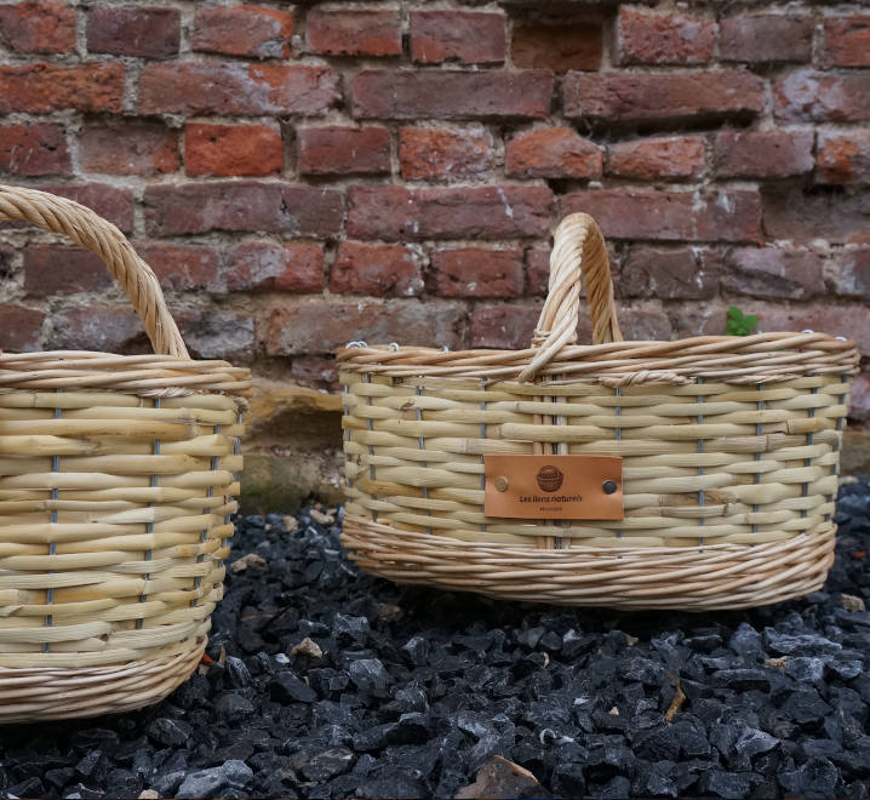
[request] Determine the physical width of the wicker basket near [607, 400]. A rough figure will do.
[reply] 382 mm
[request] Compare the real-world size of the red brick near [450, 212] and the basket base near [600, 571]. Which is larger?
[reply] the basket base
[request] what is distance of the basket handle near [566, 291] to the camera
A rough figure will do.
[reply] 1009 mm
[request] Sanity check: how long is the leather label really? A rough figure will do.
[reply] 104 mm
[request] Tell me which of the red brick near [450, 212] and the leather label is more distant from the lens.
[reply] the red brick
